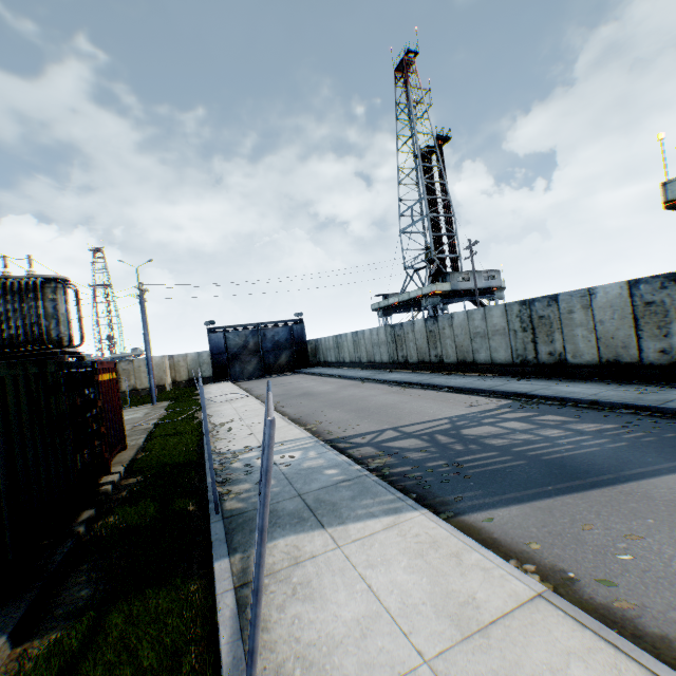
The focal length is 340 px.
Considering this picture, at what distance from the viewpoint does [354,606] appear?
340 cm

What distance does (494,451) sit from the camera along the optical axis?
7480mm

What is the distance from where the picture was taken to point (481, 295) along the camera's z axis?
39.1 metres

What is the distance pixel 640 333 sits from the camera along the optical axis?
11.1 metres

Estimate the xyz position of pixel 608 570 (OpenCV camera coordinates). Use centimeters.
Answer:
(295, 254, 368)

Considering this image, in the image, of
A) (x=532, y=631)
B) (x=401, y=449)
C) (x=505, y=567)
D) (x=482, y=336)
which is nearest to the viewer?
(x=532, y=631)

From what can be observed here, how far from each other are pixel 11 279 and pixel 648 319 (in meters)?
21.4

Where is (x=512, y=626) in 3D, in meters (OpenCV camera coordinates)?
(1.52, 2.52, 2.95)

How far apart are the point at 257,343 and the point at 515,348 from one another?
29424 mm

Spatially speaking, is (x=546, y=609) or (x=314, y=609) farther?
(x=314, y=609)

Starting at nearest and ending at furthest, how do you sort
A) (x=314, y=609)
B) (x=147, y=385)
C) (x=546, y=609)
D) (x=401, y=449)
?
(x=546, y=609), (x=314, y=609), (x=401, y=449), (x=147, y=385)

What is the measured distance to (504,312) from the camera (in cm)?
1588

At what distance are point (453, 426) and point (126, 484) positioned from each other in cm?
885

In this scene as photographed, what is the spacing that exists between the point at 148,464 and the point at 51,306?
775 centimetres

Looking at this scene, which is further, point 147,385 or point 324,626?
point 147,385

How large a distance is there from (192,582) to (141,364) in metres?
31.9

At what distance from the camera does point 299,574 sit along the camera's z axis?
400 centimetres

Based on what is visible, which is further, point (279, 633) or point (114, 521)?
point (114, 521)

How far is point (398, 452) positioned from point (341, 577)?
4605mm

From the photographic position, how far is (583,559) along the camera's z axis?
12.8 feet

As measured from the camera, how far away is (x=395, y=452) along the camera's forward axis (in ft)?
27.1

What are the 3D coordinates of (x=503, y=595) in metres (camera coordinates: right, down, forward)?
(1.61, 2.51, 3.30)

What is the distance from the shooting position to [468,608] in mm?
3193
